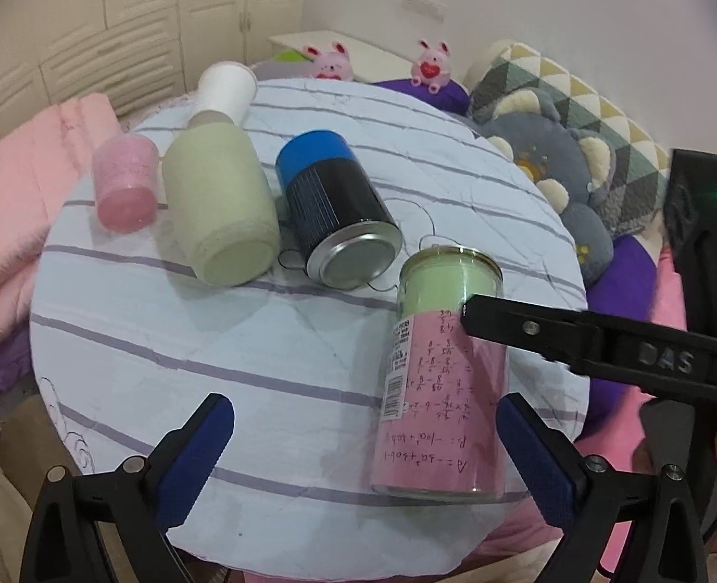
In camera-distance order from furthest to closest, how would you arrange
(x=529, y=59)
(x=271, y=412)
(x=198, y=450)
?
(x=529, y=59) → (x=271, y=412) → (x=198, y=450)

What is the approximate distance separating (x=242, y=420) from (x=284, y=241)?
0.134 metres

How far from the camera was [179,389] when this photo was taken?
167 mm

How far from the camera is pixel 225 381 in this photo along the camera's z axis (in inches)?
6.92

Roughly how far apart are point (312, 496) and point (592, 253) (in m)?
0.743

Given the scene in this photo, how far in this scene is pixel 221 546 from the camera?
0.400 feet

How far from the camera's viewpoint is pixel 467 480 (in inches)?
4.25

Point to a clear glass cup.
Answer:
(443, 373)

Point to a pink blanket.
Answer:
(0,212)

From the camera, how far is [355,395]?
7.28 inches

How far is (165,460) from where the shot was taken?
0.067 meters

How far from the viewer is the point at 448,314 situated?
0.487 ft

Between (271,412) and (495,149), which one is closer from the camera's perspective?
(271,412)

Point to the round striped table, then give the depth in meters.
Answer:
(162,326), 0.186 meters

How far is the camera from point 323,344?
0.200 metres

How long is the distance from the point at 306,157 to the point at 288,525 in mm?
233

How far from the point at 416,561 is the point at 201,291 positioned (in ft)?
0.727

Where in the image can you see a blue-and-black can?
[339,212]

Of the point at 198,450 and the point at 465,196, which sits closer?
the point at 198,450

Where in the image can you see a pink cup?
(125,191)

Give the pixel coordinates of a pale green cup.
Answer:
[224, 207]

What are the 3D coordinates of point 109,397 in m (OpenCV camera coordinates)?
(-0.162, 0.066, 0.153)

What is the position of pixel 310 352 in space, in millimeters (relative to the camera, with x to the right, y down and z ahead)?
(-30, 38, 195)
